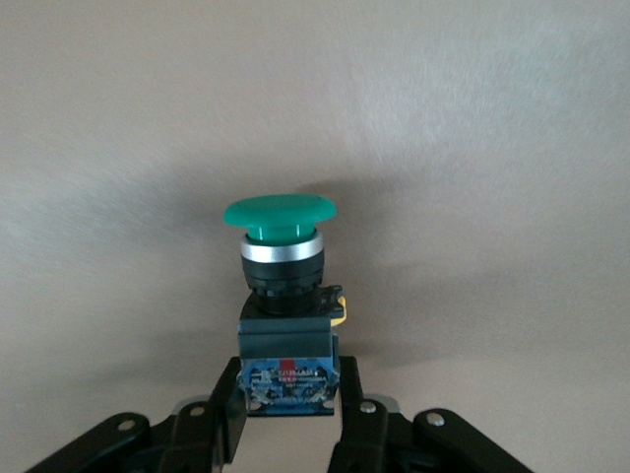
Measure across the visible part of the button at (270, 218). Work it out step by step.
Real size ≈ 3.8 cm
Opposite edges: (224, 221), (335, 214)
Apparent size = √((335 − 224)² + (221 − 214)²) = 111 px
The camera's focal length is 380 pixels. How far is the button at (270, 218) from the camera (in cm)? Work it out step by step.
Depth = focal length × real size ÷ apparent size = 380 × 3.8 ÷ 111 = 13.0 cm
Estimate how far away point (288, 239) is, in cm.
12.9
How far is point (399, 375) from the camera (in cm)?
17.3
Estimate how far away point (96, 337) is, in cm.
18.0
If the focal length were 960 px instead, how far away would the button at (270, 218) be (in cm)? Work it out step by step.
Depth = focal length × real size ÷ apparent size = 960 × 3.8 ÷ 111 = 32.9 cm
